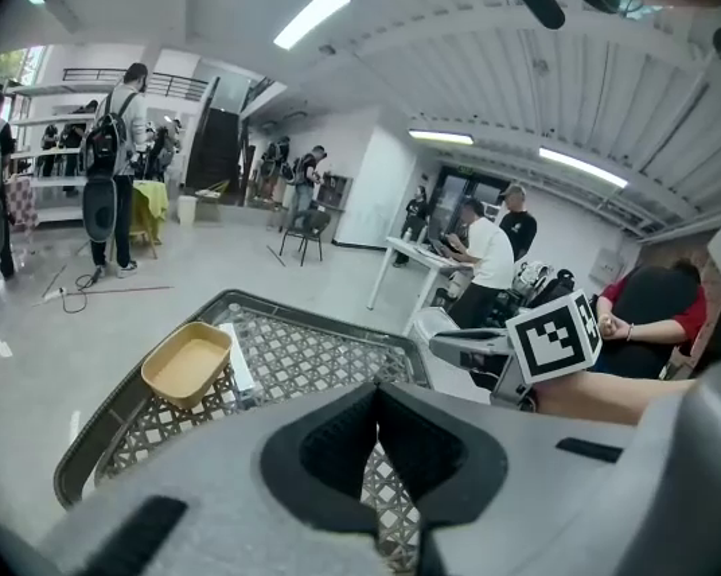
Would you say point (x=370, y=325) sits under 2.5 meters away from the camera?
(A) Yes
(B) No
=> A
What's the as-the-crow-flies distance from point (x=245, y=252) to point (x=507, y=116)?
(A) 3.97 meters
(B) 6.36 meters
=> A
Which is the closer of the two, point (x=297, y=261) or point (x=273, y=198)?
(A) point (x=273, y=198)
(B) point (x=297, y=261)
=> B
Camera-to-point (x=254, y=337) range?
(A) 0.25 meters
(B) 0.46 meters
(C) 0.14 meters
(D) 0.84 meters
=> B
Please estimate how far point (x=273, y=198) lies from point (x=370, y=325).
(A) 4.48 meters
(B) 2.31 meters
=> A
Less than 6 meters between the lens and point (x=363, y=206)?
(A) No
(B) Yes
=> B
